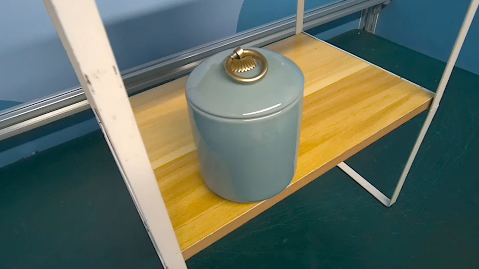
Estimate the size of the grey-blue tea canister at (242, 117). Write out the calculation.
Actual size ≈ 9.3 cm
Opposite edges: (237, 201), (247, 48)
Size in the image = sqrt((247 - 237)^2 + (201 - 48)^2) = 153 px
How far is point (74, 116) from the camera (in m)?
0.521
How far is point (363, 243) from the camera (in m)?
0.352
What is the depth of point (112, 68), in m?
0.104
